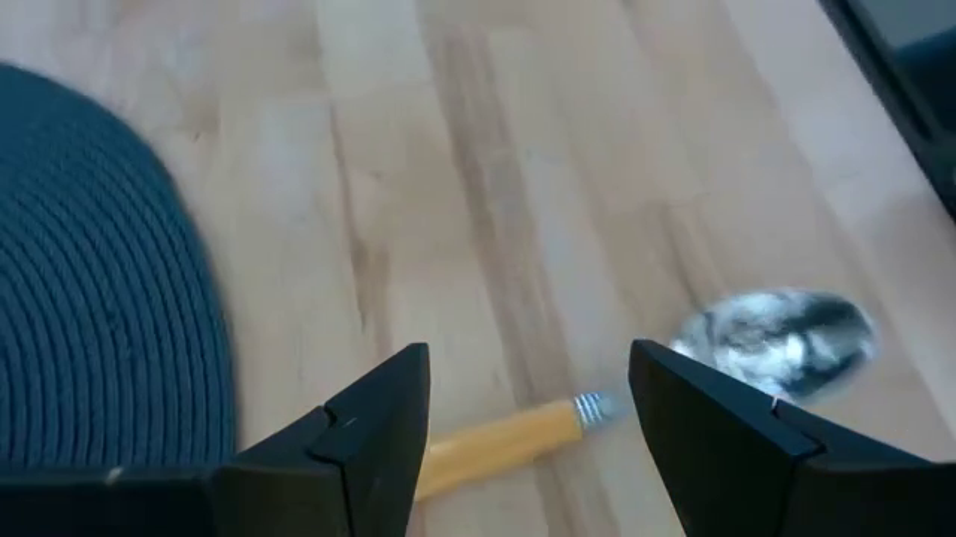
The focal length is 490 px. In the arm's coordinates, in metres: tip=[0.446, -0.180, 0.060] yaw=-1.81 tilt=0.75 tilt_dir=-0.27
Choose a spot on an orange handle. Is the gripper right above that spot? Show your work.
Orange handle: pixel (493, 448)
Where the gripper would land: (510, 391)
Error right in the image ≈ -0.006 m
Error up in the image ≈ -0.017 m
Image right, in the arm's axes = (cos(yaw), sin(yaw)) = (cos(-1.81), sin(-1.81)) = (-0.237, -0.972)
Image up, in the arm's axes = (-sin(yaw), cos(yaw)) = (0.972, -0.237)
Move = error right × image right + error up × image up = -0.006 × (-0.237, -0.972) + (-0.017) × (0.972, -0.237) = (-0.015, 0.010) m
Goal = tip + move = (0.446, -0.180) + (-0.015, 0.010) = (0.431, -0.170) m
Length of the move = √((-0.015)² + 0.010²) = 0.018 m
Lined up (within 0.02 m)? 0.018 < 0.02, so yes
